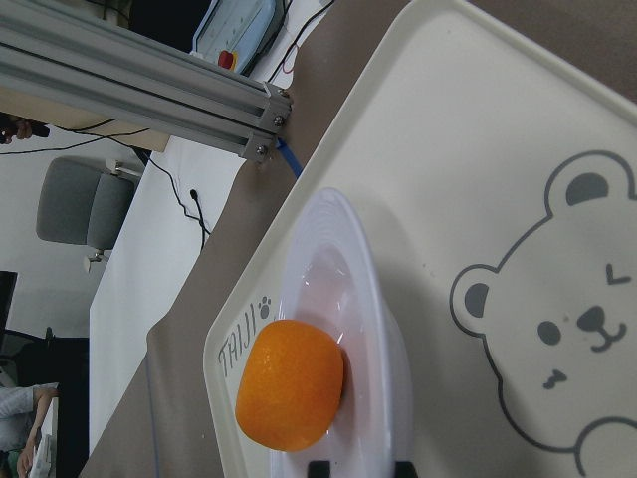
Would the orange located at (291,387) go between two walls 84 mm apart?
Yes.
